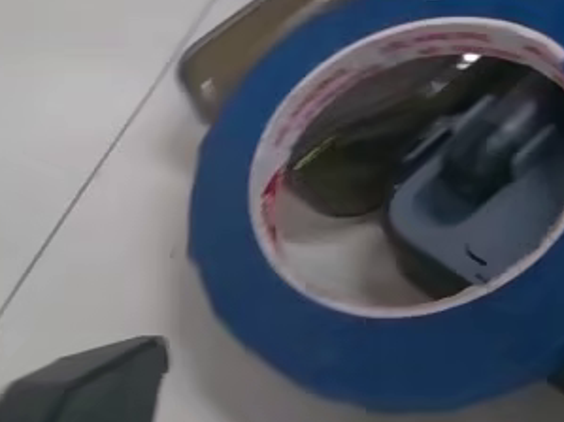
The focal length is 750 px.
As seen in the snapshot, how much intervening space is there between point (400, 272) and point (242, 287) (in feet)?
0.137

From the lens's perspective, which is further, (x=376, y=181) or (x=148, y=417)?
(x=376, y=181)

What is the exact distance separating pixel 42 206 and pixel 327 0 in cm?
11.2

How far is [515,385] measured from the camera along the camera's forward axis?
13.9cm

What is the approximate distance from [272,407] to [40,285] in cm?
8.9

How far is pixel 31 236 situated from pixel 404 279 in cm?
12.3

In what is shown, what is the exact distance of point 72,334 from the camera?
0.211 metres

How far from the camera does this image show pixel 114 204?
23.9 cm

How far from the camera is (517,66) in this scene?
0.187 metres

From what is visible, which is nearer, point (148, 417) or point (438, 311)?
point (148, 417)

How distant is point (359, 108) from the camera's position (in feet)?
0.656

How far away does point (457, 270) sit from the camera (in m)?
0.164

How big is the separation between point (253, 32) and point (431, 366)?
13.3cm

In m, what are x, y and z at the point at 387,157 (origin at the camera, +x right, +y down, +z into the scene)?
(0.028, -0.014, 0.195)

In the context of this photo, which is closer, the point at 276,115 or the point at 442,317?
the point at 442,317

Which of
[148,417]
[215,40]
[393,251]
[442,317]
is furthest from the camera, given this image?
[215,40]

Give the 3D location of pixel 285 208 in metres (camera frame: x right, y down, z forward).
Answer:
(0.001, -0.001, 0.213)

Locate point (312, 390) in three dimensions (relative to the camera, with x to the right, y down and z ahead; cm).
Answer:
(0.6, 3.8, 15.3)

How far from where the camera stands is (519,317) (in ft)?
0.461

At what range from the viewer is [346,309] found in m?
0.156

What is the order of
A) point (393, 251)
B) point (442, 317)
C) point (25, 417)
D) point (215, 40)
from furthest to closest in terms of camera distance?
point (215, 40) → point (393, 251) → point (442, 317) → point (25, 417)

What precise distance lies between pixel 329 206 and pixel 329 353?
0.058m

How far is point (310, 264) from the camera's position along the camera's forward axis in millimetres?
198
